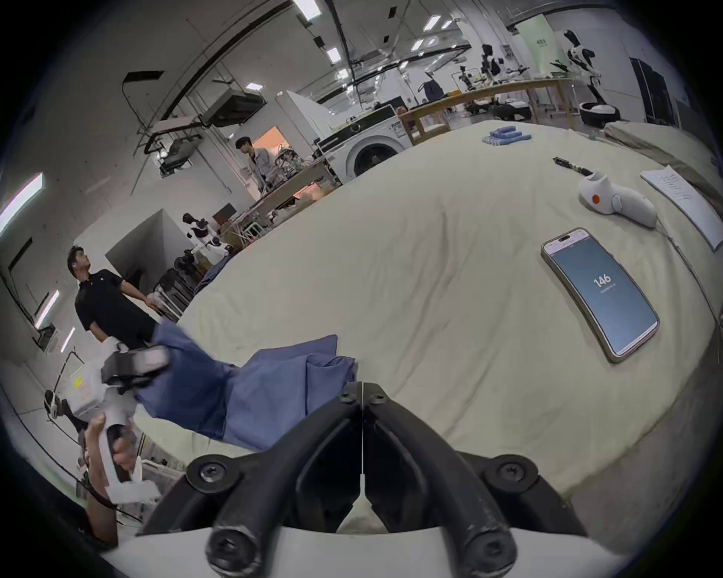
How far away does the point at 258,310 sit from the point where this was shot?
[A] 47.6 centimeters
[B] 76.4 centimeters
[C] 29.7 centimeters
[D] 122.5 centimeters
[A]
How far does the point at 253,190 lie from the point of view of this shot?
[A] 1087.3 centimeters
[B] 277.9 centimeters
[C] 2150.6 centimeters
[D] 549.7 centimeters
[D]
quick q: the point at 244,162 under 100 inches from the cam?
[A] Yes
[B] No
[B]
